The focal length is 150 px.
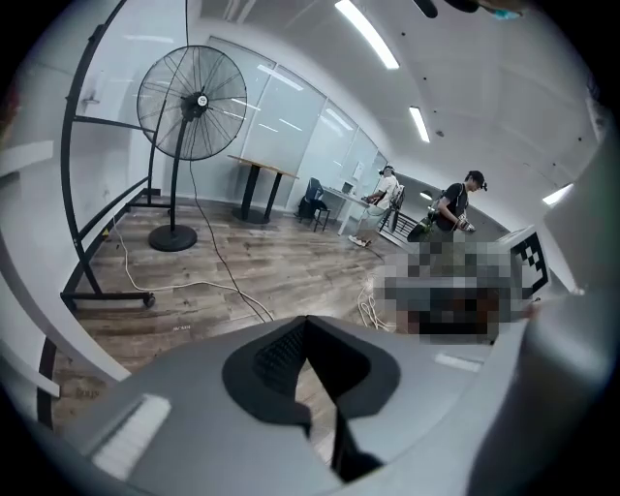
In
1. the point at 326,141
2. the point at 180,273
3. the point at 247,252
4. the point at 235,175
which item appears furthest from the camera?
the point at 326,141

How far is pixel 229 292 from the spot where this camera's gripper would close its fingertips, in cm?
90.8

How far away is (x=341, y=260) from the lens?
187.5cm

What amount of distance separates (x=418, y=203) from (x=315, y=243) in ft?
16.080

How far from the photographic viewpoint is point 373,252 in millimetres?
2767

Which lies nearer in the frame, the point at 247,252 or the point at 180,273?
the point at 180,273

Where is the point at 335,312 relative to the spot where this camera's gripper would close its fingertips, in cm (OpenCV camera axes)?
(20.8, 43.6, 92.1)

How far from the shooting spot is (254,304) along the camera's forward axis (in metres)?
0.836

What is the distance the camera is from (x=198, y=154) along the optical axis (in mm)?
785

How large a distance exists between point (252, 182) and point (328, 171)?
6.808 ft

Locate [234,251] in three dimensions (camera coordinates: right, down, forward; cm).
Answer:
(-63.6, 3.6, 121.7)

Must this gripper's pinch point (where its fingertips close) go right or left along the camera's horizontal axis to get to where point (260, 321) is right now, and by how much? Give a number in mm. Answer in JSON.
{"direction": "left", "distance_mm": 272}

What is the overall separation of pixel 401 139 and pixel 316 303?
18.740 feet

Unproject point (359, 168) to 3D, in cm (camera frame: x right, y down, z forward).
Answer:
(145.9, -218.5, 360.0)

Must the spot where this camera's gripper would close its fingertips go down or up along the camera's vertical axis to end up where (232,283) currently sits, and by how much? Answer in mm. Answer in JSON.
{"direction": "down", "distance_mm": 189}

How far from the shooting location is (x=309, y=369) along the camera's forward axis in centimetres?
60.2

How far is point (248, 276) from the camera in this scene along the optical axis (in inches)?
40.32

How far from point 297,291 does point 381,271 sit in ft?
4.955

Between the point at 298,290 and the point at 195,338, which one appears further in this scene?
the point at 298,290

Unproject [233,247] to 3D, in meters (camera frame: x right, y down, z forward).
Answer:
(-0.665, 0.002, 1.254)

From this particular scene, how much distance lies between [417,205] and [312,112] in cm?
469.1

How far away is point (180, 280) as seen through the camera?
733 millimetres

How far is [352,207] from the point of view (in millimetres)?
2780

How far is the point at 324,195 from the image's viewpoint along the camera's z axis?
11.382 feet

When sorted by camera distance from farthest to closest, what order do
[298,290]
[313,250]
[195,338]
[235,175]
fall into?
1. [235,175]
2. [313,250]
3. [298,290]
4. [195,338]

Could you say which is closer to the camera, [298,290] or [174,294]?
[174,294]

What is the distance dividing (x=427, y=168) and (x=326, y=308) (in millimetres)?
5201
